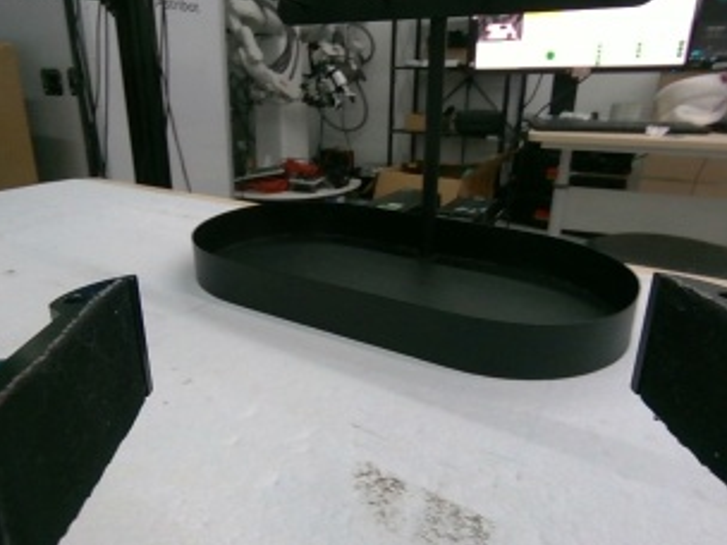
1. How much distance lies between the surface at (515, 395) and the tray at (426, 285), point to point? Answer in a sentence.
Between the surface at (515, 395) and the tray at (426, 285), the distance is 13.1 cm.
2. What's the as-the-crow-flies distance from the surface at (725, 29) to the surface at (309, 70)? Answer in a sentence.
In the real scene, the surface at (725, 29) and the surface at (309, 70) are separated by 223.9 cm, point to point.
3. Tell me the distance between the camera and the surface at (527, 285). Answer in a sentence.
The range from the camera to the surface at (527, 285) is 36.2 cm.
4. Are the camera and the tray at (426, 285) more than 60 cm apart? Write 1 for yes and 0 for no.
0
